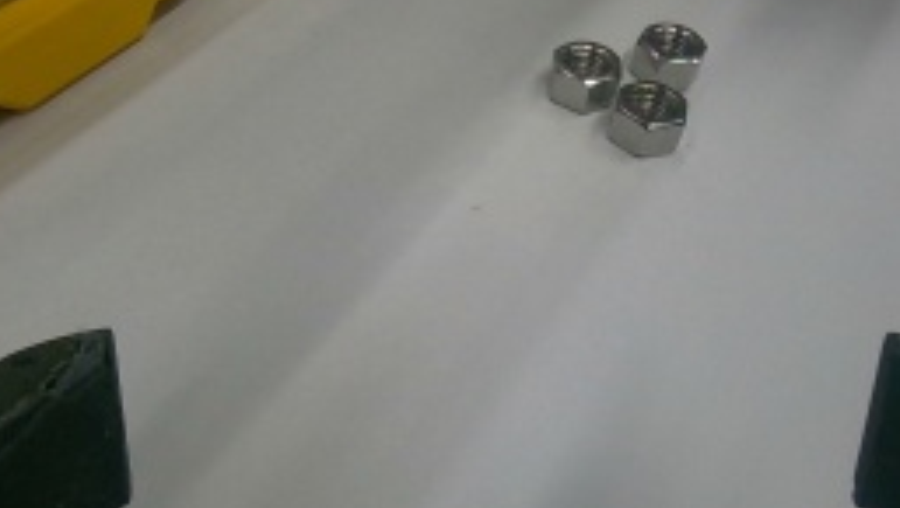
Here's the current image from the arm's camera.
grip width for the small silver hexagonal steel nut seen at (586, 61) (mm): 21
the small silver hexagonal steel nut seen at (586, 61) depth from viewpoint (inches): 9.4
